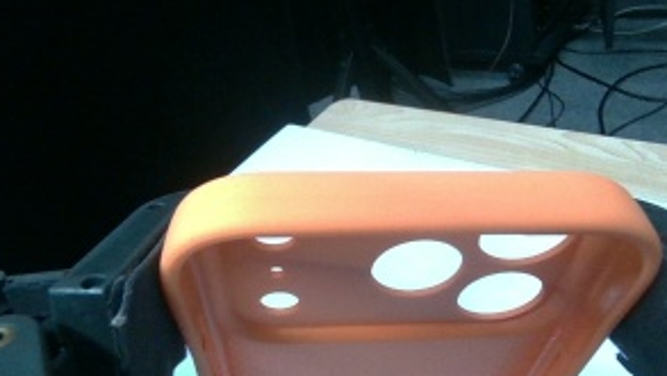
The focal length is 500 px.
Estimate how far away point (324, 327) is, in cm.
8.8
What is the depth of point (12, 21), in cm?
83.3
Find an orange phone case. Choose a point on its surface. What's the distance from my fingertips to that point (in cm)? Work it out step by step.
Where the fingertips would meet: pixel (384, 221), depth ≈ 11.2 cm
Orange phone case: pixel (394, 336), depth ≈ 8.8 cm
Forward = object depth - fingertip depth = 8.8 - 11.2 = -2.4 cm
Right of the fingertips ≈ 0.0 cm
Down from the fingertips ≈ 1.9 cm
Straight-line distance = √(forward² + right² + down²) = √((-2.4)² + 0.0² + 1.9²) = 3.1 cm
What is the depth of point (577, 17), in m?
1.81
